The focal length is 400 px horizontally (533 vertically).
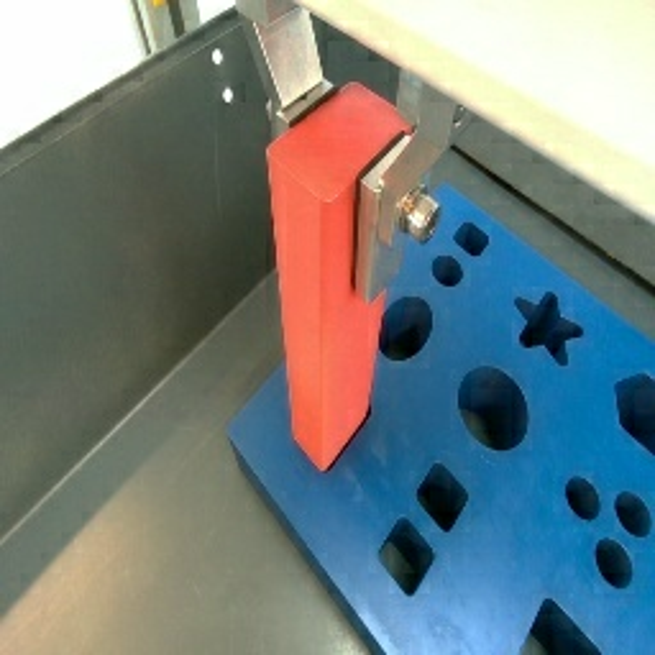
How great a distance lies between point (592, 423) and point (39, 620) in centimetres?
34.7

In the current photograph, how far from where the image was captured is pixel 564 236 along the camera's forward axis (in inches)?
14.59

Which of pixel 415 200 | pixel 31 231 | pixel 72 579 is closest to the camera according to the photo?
pixel 415 200

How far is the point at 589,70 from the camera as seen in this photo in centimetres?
6.2

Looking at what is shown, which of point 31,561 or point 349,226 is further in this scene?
point 31,561

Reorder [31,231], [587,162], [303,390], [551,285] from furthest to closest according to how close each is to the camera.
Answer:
[551,285], [31,231], [303,390], [587,162]

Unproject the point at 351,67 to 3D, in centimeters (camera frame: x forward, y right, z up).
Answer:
(34.1, 2.7, 16.7)

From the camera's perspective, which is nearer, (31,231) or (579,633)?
(579,633)

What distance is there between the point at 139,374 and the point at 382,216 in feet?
0.790

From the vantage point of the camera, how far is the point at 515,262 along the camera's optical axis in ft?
0.959

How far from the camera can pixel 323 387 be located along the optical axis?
0.166 metres

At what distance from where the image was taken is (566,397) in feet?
0.810

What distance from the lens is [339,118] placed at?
4.67 inches

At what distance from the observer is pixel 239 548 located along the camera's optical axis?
257 mm

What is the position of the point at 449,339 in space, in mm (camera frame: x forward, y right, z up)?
(265, 86, -6)

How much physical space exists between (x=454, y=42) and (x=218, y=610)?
0.255 m

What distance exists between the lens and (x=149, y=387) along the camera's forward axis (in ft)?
0.988

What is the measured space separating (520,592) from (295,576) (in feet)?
0.421

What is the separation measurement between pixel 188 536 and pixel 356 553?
11.8 cm

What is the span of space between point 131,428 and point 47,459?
0.053 metres

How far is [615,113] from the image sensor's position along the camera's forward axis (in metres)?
0.060

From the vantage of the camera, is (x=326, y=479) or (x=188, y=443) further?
(x=188, y=443)

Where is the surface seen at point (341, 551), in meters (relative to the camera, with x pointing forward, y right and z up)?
(0.211, 0.011, -0.089)
